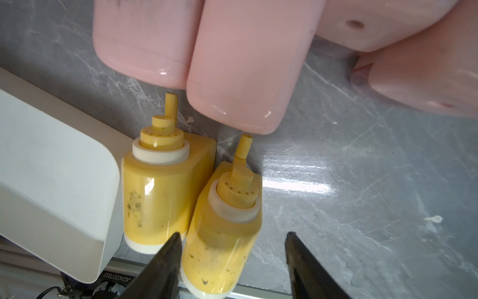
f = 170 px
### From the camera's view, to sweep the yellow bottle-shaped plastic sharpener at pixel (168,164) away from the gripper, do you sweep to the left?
yes

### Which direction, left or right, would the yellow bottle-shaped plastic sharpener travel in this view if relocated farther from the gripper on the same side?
left

